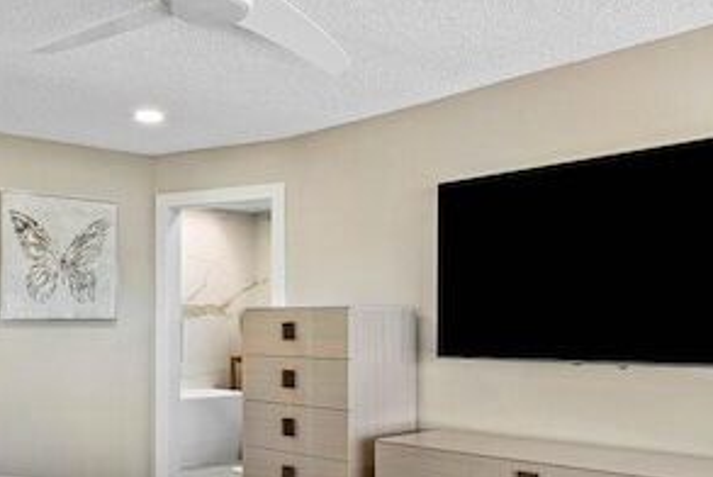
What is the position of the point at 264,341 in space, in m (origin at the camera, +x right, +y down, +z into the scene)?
(-0.47, 0.53, 4.01)

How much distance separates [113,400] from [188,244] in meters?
2.57

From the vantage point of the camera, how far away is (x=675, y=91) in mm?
3207

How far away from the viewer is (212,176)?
4957mm

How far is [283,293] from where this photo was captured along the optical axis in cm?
460

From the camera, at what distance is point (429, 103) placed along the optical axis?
4.03 metres

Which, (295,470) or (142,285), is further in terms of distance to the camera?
(142,285)

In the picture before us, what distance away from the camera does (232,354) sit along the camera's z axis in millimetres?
7370

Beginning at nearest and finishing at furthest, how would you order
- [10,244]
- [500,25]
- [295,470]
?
[500,25] → [295,470] → [10,244]

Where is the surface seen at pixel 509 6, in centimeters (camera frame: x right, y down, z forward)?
(51, -77, 290)

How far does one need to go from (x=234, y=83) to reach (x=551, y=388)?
1917 mm

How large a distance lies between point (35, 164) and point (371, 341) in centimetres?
233

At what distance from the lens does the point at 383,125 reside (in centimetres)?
425

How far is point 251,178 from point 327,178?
1.82ft

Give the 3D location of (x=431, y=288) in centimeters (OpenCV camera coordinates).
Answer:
(36, 25, 394)

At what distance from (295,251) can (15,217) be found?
1591 millimetres

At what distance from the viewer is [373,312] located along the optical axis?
373 centimetres

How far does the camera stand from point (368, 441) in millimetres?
3625

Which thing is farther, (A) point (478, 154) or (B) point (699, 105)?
(A) point (478, 154)

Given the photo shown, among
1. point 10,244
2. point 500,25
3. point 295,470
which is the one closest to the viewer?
point 500,25

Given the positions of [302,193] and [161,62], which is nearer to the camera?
[161,62]

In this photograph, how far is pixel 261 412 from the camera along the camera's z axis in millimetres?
3977

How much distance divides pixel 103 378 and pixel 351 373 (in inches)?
78.0
